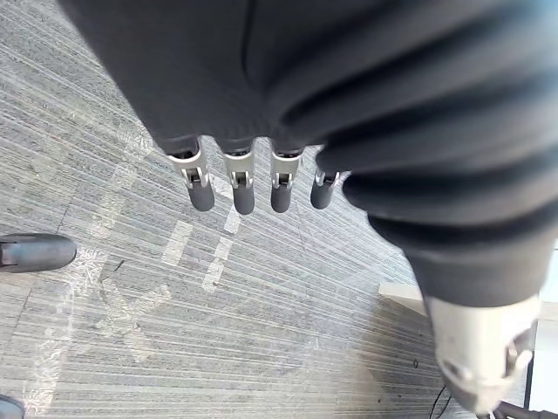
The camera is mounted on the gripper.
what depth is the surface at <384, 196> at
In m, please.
0.073
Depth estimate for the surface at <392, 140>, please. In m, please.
0.062
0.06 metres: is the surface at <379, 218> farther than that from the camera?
Yes.
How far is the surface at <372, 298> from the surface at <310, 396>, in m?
0.435
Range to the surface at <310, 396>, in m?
0.899
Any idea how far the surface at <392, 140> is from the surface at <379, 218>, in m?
0.030
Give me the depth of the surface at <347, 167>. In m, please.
0.079
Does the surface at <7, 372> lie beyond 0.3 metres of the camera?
Yes.
